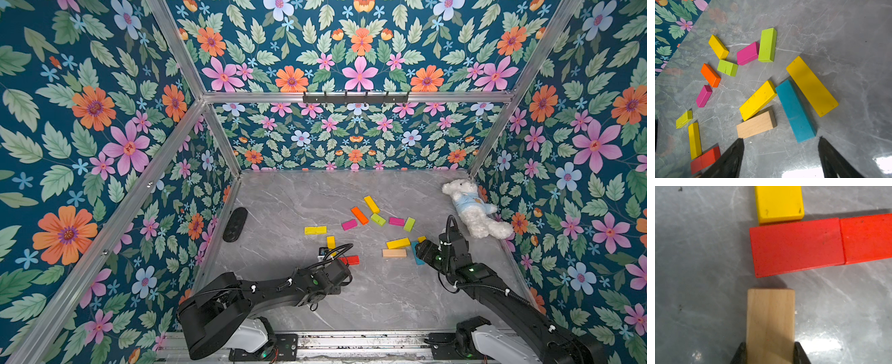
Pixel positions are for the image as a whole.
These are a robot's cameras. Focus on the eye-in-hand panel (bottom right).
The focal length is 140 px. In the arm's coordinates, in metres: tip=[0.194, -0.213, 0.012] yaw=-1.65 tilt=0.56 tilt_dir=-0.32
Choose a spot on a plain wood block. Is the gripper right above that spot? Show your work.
Plain wood block: pixel (770, 327)
Where the gripper would land: (772, 348)
Gap right in the picture ~ -0.004 m
Gap up in the picture ~ 0.019 m
Picture right, in the arm's axes = (cos(yaw), sin(yaw)) = (cos(-1.65), sin(-1.65)) = (-0.079, -0.997)
Picture up, in the arm's axes = (-sin(yaw), cos(yaw)) = (0.997, -0.079)
Move = gap right * picture right + gap up * picture up = -0.004 * (-0.079, -0.997) + 0.019 * (0.997, -0.079) = (0.019, 0.002) m
Goal = tip + move = (0.194, -0.213) + (0.019, 0.002) = (0.213, -0.211) m
Length of the move = sqrt(0.019**2 + 0.002**2) = 0.019 m
Lined up (within 0.02 m)? 0.019 < 0.02, so yes
